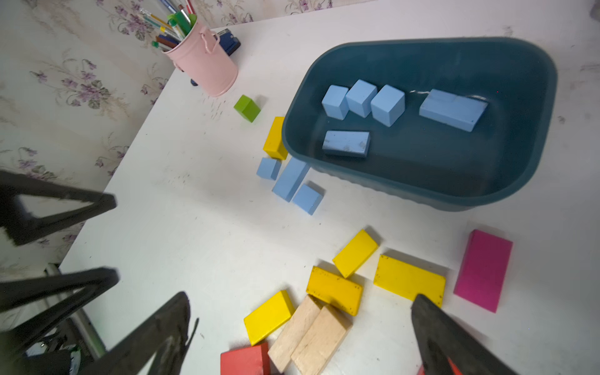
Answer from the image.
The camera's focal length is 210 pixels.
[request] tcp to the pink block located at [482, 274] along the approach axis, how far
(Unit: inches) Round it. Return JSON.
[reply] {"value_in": 3}
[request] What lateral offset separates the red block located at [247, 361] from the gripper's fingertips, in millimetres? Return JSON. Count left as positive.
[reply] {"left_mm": 65}
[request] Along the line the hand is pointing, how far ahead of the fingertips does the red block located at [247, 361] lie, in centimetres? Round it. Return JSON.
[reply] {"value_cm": 7}
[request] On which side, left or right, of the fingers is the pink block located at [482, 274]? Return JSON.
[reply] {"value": "right"}
